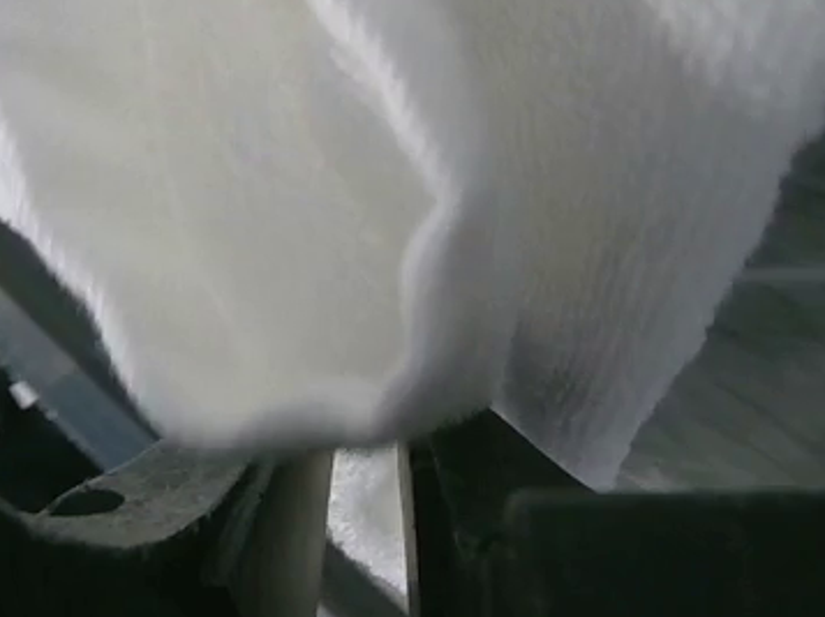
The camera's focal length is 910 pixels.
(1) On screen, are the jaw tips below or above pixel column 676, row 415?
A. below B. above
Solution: B
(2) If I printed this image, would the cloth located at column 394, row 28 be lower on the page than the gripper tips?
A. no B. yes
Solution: A
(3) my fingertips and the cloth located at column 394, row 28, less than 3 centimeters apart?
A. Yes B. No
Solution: B
